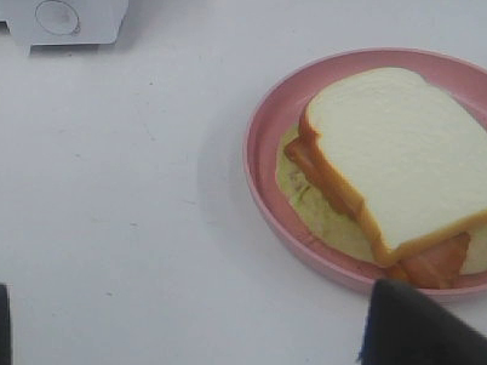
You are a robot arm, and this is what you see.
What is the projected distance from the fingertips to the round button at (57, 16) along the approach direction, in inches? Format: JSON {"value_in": 16.6}
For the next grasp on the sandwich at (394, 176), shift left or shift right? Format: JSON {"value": "right"}
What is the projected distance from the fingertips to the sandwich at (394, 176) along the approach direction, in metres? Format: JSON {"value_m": 0.238}
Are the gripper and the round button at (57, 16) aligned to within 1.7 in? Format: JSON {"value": false}
